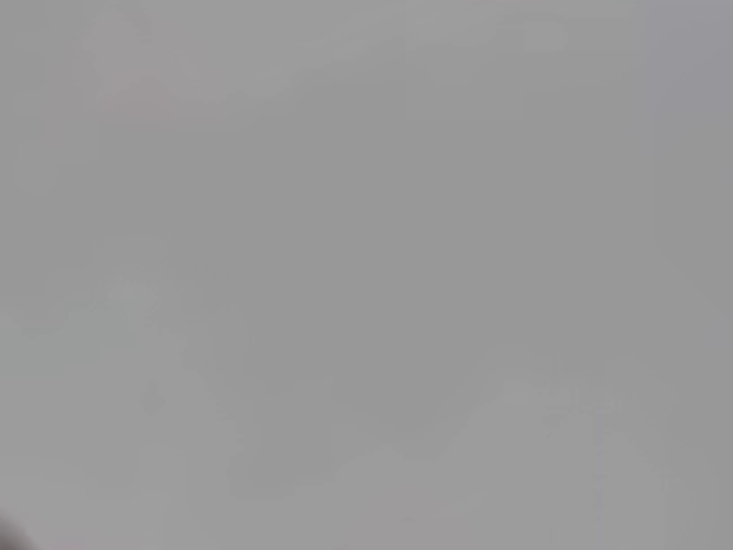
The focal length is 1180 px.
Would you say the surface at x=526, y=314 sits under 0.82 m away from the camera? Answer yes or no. Yes
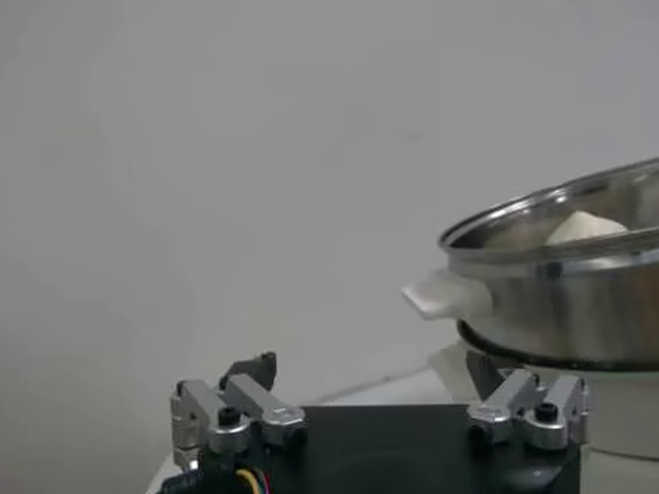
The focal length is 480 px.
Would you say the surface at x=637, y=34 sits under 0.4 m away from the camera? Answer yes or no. No
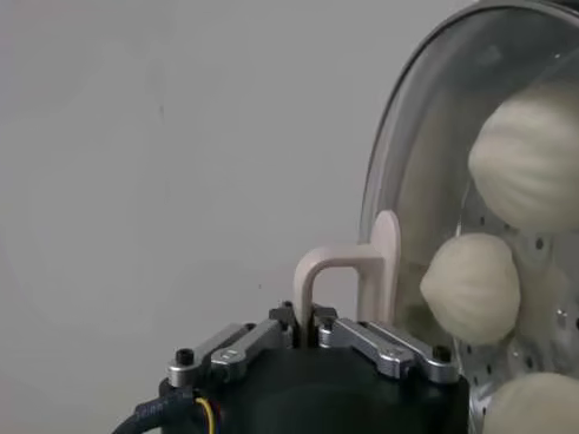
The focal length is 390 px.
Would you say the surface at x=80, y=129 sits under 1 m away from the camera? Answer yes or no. Yes
